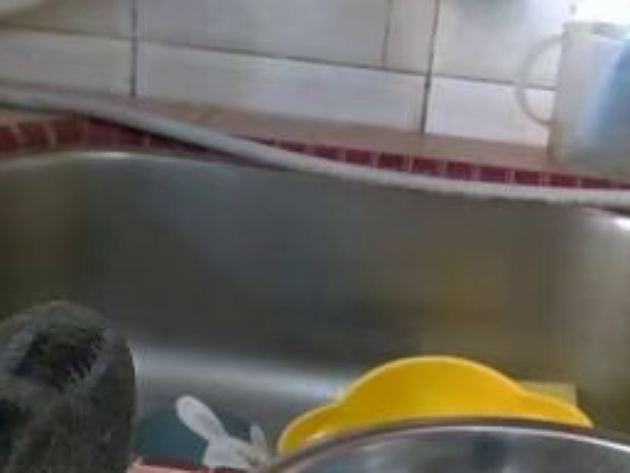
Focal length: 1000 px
Between the surface at (212, 175) and the surface at (422, 64), the distance is 0.158 m.
As the crow flies, the surface at (621, 138) to the surface at (486, 231) is 0.094 m.
The surface at (621, 138) is at a depth of 0.560 m.
The distance between the camera and the surface at (422, 64) comes out to 0.632 m.
The distance separating the surface at (248, 349) and the surface at (444, 109) is roughly 0.198 m.
Seen from the camera, the surface at (364, 87) lies at a depth of 0.641 m.
